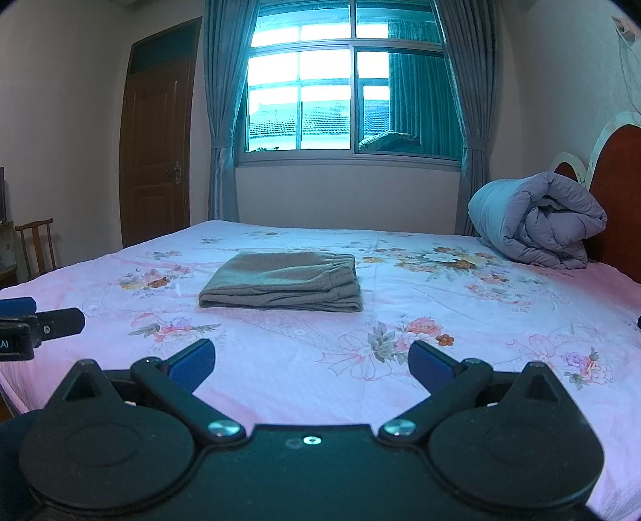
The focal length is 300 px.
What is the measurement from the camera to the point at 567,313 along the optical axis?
47.4cm

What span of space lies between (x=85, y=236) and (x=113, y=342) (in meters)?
2.414

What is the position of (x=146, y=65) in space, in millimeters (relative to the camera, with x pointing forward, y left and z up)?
(1895, 1536, 1870)

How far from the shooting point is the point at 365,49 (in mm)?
1701

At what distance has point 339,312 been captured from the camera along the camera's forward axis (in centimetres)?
51.7

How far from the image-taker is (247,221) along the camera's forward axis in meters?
2.091

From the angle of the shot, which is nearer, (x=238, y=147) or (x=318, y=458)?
(x=318, y=458)

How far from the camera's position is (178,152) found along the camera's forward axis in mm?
2050

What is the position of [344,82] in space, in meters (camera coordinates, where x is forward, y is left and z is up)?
(1.830, -0.200, 1.359)

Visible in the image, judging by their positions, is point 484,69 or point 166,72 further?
point 166,72

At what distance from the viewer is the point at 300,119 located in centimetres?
197.0

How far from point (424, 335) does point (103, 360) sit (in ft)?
1.522

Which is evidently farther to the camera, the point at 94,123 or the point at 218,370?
the point at 94,123

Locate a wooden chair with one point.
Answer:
(38, 245)

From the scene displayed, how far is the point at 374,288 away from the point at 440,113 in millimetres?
1793

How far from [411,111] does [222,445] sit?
7.346ft

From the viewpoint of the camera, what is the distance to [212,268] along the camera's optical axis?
796mm

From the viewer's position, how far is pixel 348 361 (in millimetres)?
370
